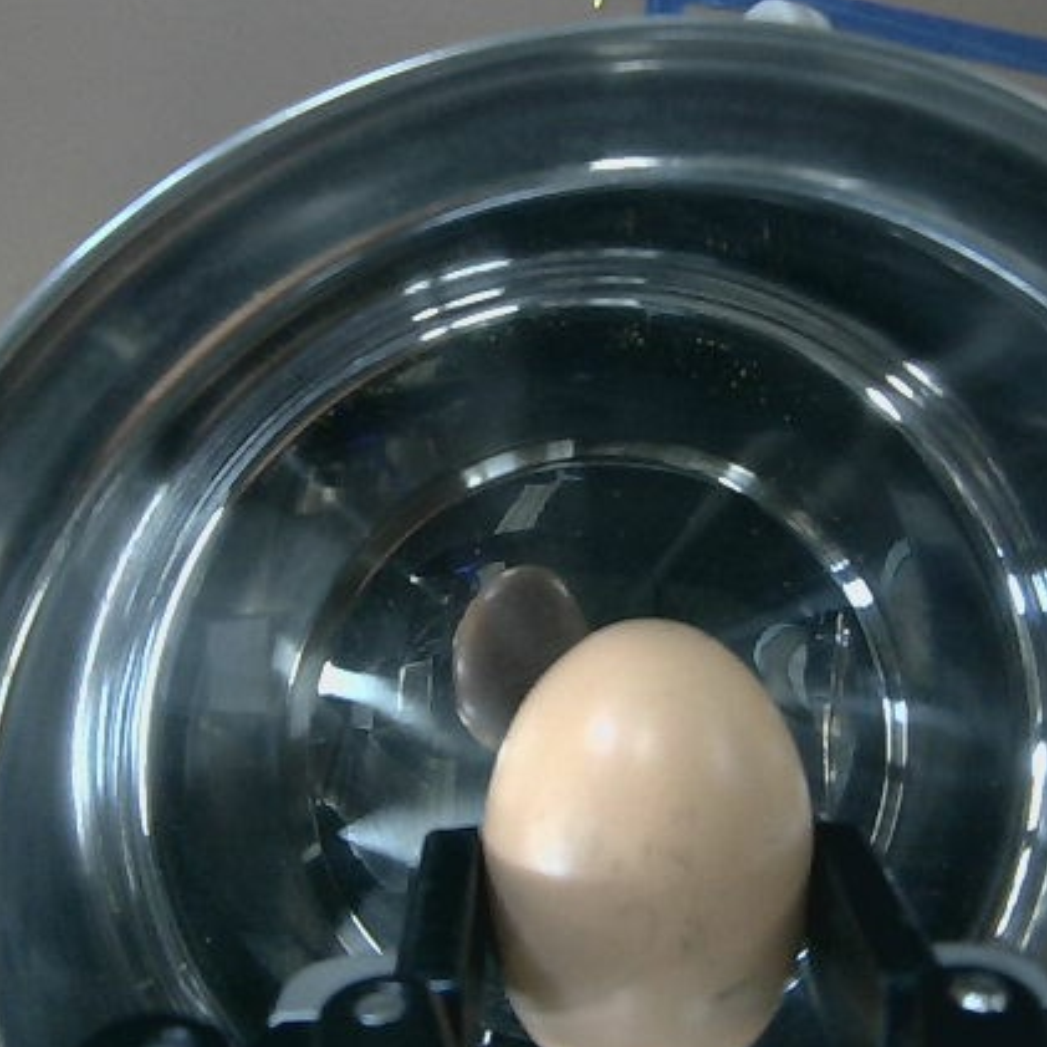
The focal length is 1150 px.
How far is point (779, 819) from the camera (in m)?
0.142
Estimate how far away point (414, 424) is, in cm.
22.9
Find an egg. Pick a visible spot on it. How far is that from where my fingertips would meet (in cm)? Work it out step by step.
Where the fingertips would meet: pixel (640, 894), depth: about 16.0 cm
Egg: pixel (647, 811), depth: about 13.7 cm
Forward = object depth - fingertip depth = 13.7 - 16.0 = -2.3 cm
Right of the fingertips: about -0.1 cm
Down from the fingertips: about -1.8 cm
Straight-line distance = sqrt(forward^2 + right^2 + down^2) = sqrt((-2.3)^2 + (-0.1)^2 + (-1.8)^2) = 2.9 cm
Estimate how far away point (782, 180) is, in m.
0.173
